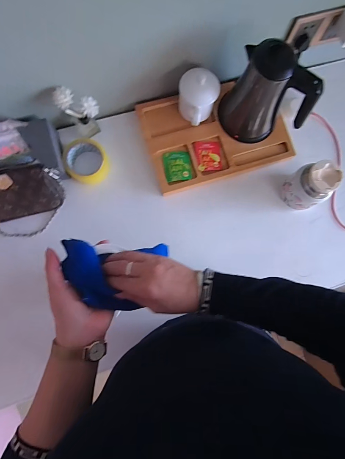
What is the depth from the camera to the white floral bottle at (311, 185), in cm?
62.9
